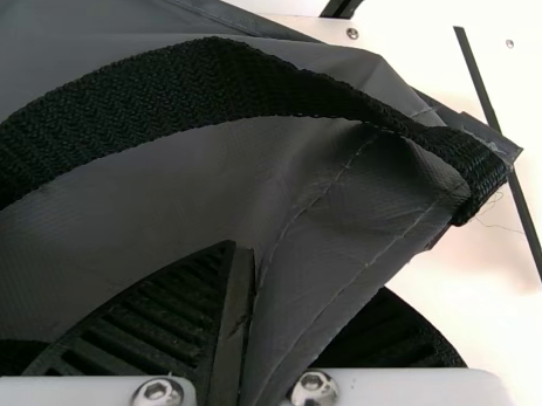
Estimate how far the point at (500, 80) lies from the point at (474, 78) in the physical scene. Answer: ~0.046 meters
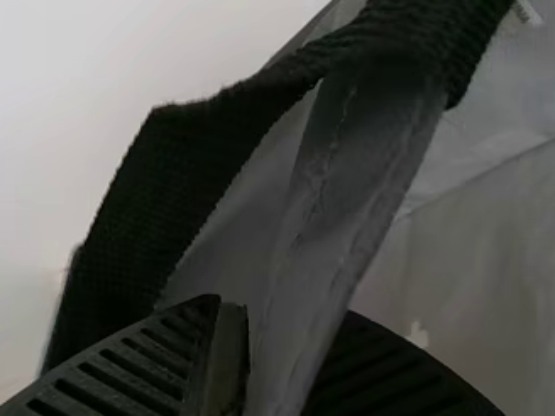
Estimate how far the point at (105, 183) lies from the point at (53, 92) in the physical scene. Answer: ~0.091 meters
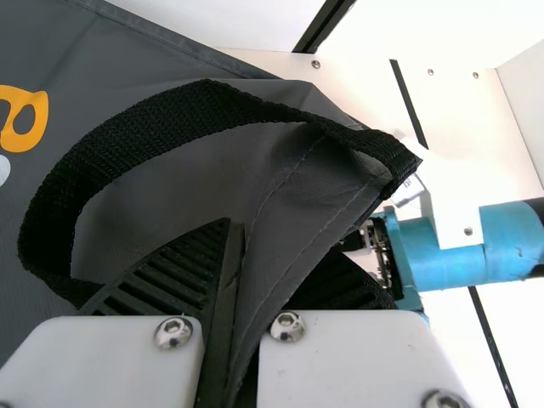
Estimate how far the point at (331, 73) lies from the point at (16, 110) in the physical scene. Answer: ~0.396 meters
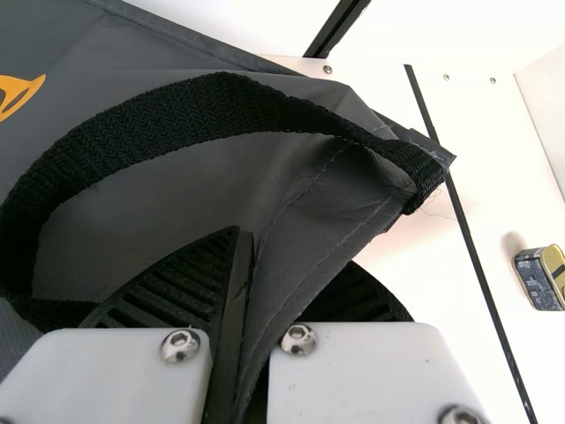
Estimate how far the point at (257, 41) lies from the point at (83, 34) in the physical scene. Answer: ~0.194 meters
